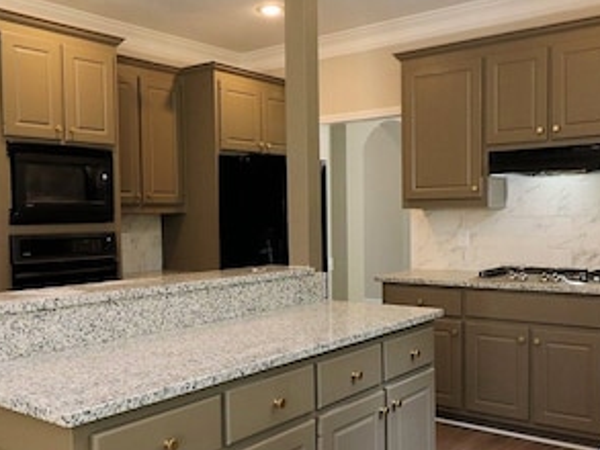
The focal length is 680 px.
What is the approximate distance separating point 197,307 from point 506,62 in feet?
8.44

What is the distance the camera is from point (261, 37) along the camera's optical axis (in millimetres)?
5302

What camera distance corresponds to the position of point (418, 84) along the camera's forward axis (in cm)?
445

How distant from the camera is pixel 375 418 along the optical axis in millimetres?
2500

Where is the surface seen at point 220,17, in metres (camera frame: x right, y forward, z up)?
(-0.55, 4.72, 1.41)

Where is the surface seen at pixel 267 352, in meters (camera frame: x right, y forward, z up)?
(-0.10, 2.04, -0.39)

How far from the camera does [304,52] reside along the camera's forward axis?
322cm

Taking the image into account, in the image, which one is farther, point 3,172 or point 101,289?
point 3,172

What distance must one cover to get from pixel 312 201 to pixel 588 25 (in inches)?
76.3

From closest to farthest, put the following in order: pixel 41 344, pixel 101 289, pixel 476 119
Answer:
1. pixel 41 344
2. pixel 101 289
3. pixel 476 119

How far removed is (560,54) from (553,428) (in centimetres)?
211

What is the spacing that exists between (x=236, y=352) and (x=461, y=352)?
231 cm

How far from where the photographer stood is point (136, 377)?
174 cm

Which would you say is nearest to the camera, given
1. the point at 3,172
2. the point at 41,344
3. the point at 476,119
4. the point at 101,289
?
the point at 41,344

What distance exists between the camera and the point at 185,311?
8.30ft

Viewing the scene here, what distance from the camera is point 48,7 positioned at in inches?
172

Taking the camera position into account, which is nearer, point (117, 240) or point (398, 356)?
point (398, 356)

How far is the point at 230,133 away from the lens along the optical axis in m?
4.78

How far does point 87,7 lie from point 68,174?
4.21ft

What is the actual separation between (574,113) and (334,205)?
311cm

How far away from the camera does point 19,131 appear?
11.9 feet

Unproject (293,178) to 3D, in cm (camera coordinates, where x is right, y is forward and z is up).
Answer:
(-3, 326, 21)
